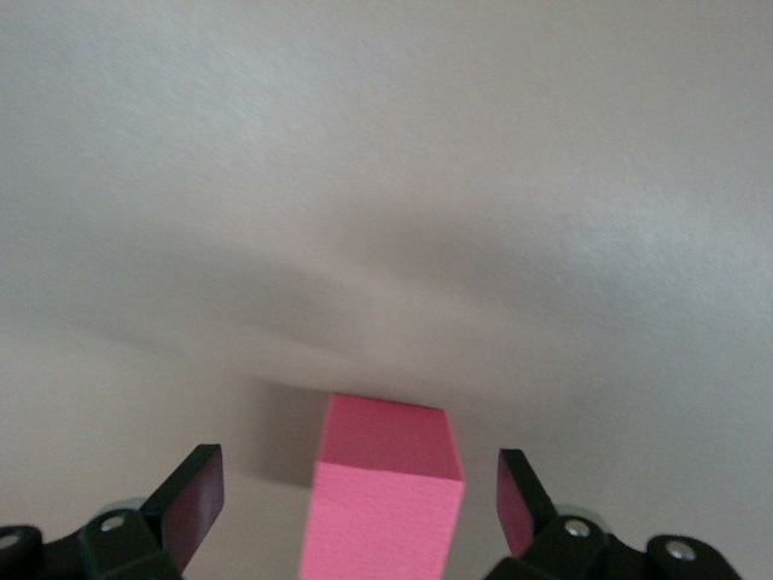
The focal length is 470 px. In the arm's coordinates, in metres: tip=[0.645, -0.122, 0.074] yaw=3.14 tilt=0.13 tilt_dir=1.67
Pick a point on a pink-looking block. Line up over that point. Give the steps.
Pink-looking block: pixel (388, 492)
Spot straight below the gripper: (367, 383)
Error right in the image ≈ 0.010 m
Error up in the image ≈ -0.023 m
Image right, in the arm's axes = (cos(yaw), sin(yaw)) = (cos(3.14), sin(3.14)) = (-1.000, 0.002)
Image up, in the arm's axes = (-sin(yaw), cos(yaw)) = (-0.002, -1.000)
Move = error right × image right + error up × image up = 0.010 × (-1.000, 0.002) + (-0.023) × (-0.002, -1.000) = (-0.010, 0.023) m
New position = tip + move = (0.645, -0.122) + (-0.010, 0.023) = (0.635, -0.099) m
Distance to move = √((-0.010)² + 0.023²) = 0.025 m
Lined up already (within 0.02 m)? 0.025 ≥ 0.02, so no
